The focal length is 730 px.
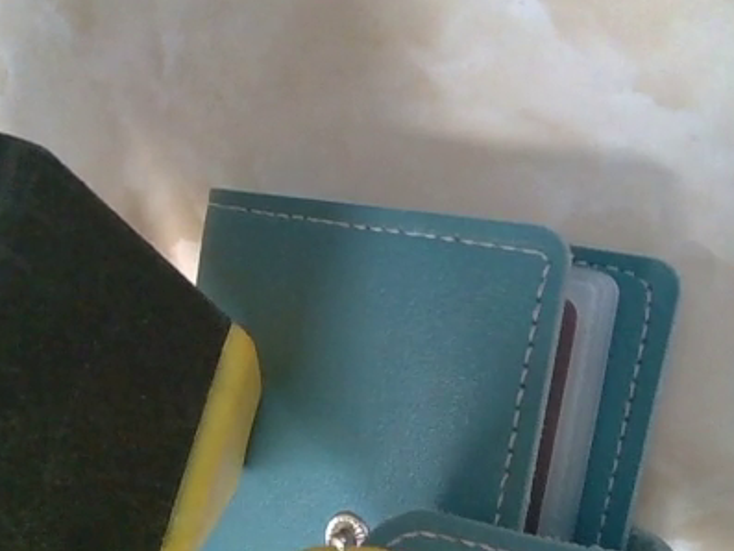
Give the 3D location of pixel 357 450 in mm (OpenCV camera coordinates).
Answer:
(-1, 27, 110)

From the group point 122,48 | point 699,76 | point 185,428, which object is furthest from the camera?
point 122,48

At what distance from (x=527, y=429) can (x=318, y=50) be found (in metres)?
0.08

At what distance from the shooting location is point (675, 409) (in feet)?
0.37

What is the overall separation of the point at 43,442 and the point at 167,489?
0.02 m

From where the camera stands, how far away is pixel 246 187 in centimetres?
14.5

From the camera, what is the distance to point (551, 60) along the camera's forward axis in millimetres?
121

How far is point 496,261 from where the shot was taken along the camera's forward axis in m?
0.10

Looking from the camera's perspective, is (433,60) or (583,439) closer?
(583,439)

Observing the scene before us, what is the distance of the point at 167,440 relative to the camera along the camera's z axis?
3.50 inches

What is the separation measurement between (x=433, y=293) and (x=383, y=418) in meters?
0.02

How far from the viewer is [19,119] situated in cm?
17.1

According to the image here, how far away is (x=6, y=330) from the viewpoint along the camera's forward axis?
7.3 cm

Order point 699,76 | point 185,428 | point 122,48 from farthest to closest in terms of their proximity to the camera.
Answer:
1. point 122,48
2. point 699,76
3. point 185,428

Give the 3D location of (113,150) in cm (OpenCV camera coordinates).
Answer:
(-5.6, -2.7, 15.9)

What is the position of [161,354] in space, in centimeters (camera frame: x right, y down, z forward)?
(-2.5, 1.0, 8.7)

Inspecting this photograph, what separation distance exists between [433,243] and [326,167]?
0.04 meters

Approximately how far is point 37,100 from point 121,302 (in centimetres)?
10.8

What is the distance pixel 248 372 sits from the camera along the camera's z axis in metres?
0.10

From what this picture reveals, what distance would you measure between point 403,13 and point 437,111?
0.062 ft

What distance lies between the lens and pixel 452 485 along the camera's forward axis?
0.10m

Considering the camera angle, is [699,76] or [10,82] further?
[10,82]

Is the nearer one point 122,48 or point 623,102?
point 623,102
